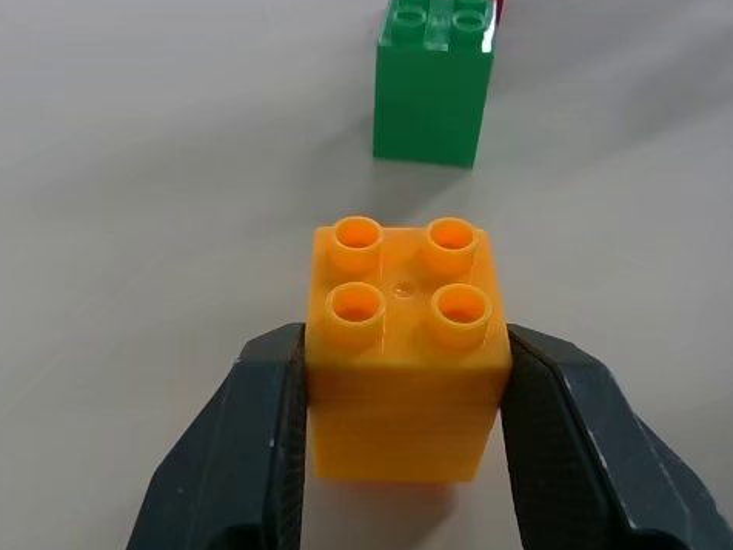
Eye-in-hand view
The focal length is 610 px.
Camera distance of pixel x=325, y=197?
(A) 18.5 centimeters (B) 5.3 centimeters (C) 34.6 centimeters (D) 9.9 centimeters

A

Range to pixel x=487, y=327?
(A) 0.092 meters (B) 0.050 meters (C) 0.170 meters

A

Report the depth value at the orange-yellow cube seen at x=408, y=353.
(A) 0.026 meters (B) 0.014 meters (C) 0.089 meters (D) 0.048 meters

C

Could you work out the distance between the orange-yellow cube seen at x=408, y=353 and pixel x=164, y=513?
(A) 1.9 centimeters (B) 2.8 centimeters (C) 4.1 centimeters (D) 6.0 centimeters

C

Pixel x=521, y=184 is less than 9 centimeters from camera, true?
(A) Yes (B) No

B

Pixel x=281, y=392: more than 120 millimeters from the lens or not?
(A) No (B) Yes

A

